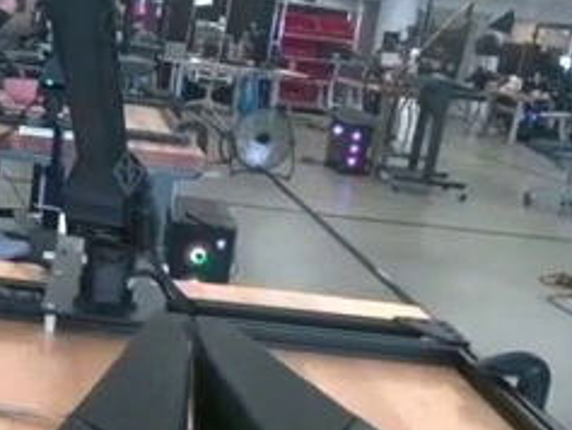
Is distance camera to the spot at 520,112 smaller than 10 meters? Yep
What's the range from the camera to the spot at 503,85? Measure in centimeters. Approx. 564.8 centimeters
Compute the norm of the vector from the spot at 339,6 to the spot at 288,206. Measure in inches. Approx. 59.3 inches
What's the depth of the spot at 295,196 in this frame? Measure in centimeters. Approx. 492.6 centimeters
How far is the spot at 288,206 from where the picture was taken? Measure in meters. Approx. 4.762 meters
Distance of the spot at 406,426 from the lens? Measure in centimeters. Approx. 68.6 centimeters
